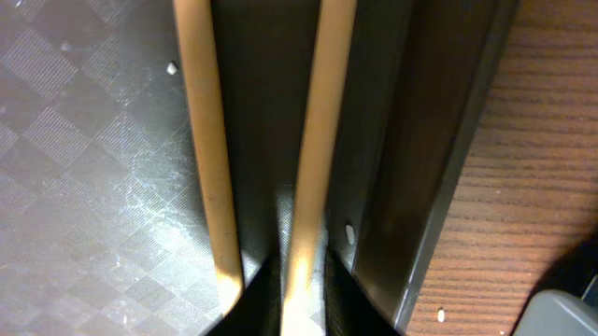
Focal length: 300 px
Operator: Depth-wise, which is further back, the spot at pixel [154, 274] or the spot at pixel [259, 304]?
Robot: the spot at pixel [154, 274]
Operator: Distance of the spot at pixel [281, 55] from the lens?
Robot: approximately 0.072 m
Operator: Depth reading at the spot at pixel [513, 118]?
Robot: approximately 0.080 m
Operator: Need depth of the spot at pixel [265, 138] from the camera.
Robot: approximately 0.080 m
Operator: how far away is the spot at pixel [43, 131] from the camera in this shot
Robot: approximately 0.077 m
